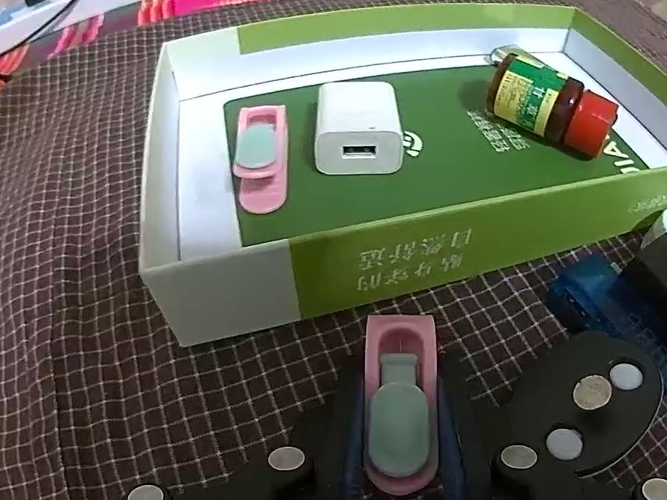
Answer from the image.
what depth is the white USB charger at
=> Approx. 162 millimeters.
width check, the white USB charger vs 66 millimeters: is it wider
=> Nope.
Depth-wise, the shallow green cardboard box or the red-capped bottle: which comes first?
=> The shallow green cardboard box.
